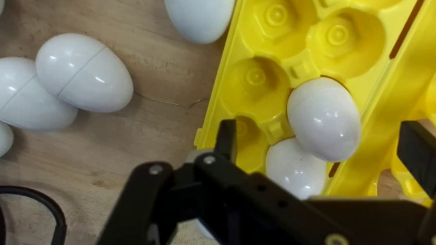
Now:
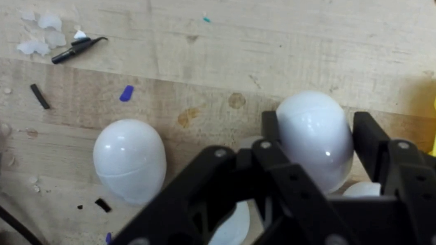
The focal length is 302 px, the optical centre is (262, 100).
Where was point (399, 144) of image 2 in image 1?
on the gripper
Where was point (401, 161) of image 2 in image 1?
on the gripper
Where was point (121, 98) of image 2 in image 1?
out of view
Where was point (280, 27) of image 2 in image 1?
out of view
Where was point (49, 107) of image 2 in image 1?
out of view
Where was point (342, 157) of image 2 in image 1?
moved
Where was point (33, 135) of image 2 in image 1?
out of view
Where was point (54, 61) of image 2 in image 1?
out of view
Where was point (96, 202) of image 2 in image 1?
out of view
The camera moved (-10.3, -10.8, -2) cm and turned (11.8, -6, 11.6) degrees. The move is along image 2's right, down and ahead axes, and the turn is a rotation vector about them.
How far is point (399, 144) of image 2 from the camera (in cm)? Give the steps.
Match in image 1: it moves with the camera, so can't triangulate
Depth by eye: about 12.8 cm
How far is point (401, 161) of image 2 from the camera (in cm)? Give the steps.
Match in image 1: it moves with the camera, so can't triangulate
Depth by eye: about 11.5 cm
